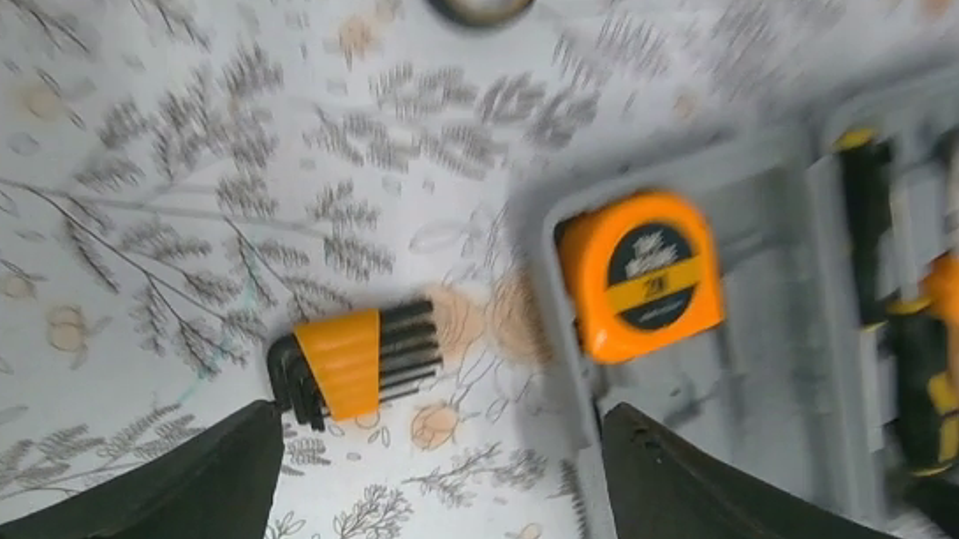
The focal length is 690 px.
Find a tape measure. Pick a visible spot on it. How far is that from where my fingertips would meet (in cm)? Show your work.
Where the fingertips would meet: at (438, 417), depth ≈ 14.9 cm
Tape measure: at (641, 273), depth ≈ 24.5 cm
Forward = object depth − fingertip depth = 24.5 − 14.9 = 9.6 cm
Right of the fingertips ≈ 7.0 cm
Down from the fingertips ≈ -3.9 cm
Straight-line distance = √(forward² + right² + down²) = √(9.6² + 7.0² + (-3.9)²) = 12.5 cm
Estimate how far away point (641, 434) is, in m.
0.124
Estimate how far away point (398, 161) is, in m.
0.235
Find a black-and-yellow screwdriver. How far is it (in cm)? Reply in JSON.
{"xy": [928, 427], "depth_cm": 30.9}
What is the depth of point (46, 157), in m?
0.199
